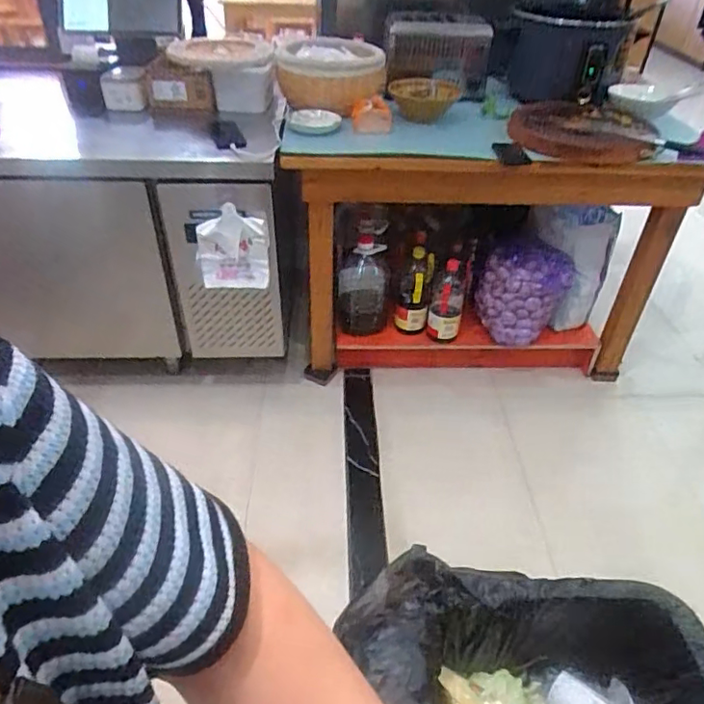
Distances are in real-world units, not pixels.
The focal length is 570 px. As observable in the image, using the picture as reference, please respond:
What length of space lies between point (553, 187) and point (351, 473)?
3.232 ft

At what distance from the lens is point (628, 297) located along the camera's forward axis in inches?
75.44

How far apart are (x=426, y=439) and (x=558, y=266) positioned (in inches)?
28.32

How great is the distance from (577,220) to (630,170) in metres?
0.526

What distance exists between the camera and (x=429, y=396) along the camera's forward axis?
2.014m

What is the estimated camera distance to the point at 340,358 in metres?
2.029

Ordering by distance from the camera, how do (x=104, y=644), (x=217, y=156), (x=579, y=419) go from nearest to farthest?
(x=104, y=644)
(x=217, y=156)
(x=579, y=419)

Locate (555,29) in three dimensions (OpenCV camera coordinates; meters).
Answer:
(0.596, -0.946, 1.659)

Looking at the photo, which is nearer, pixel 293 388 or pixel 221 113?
pixel 221 113

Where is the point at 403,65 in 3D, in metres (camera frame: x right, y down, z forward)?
(0.158, -0.886, 1.751)

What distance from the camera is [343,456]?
172.3cm

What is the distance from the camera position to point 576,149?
1.486 m

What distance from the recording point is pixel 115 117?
1651 mm

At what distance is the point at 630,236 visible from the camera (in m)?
1.802

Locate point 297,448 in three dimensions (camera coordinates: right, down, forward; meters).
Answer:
(-0.167, 0.294, 1.734)

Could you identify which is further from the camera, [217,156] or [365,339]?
[365,339]

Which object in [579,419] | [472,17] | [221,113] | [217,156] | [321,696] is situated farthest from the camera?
[579,419]

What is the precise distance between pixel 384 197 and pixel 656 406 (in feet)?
4.226

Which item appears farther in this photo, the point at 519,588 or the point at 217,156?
the point at 217,156

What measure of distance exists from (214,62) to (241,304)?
0.686 meters

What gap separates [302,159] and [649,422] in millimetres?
1524

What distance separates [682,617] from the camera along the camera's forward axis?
2.525 feet

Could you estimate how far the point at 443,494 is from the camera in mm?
1912
